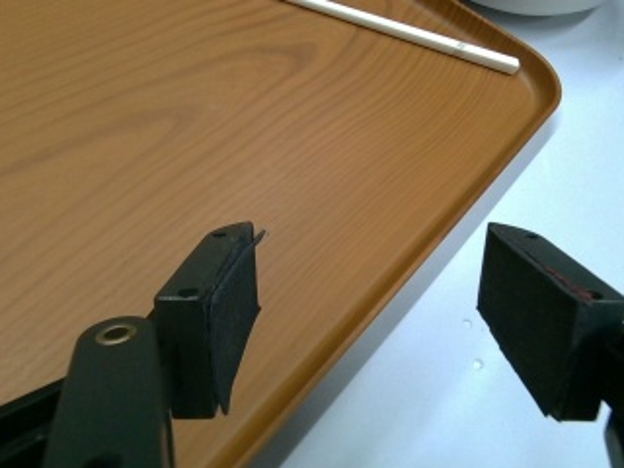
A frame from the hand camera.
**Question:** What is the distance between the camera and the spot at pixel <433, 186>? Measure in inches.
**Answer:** 7.5 in

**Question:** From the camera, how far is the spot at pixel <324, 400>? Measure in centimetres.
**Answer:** 14.2 cm

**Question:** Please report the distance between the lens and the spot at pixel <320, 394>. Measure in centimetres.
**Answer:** 14.3 cm

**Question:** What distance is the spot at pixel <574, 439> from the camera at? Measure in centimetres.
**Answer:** 14.5 cm

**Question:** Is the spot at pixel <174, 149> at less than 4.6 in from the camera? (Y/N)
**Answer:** N

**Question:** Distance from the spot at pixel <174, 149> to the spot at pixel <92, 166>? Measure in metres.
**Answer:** 0.032 m

